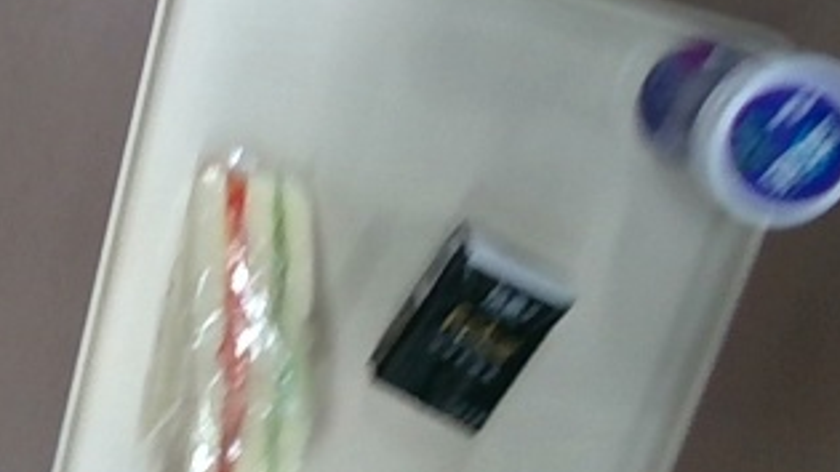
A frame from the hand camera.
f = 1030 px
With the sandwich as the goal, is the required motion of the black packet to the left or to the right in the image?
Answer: left
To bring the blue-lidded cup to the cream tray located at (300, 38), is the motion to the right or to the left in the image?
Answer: left
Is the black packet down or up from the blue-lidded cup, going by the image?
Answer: down
